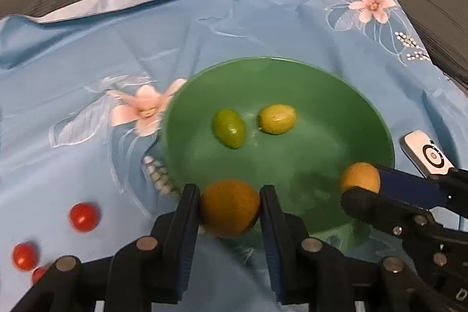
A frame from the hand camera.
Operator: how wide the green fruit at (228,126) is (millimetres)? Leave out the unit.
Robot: 43
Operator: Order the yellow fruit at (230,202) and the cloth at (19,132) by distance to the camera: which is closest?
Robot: yellow fruit
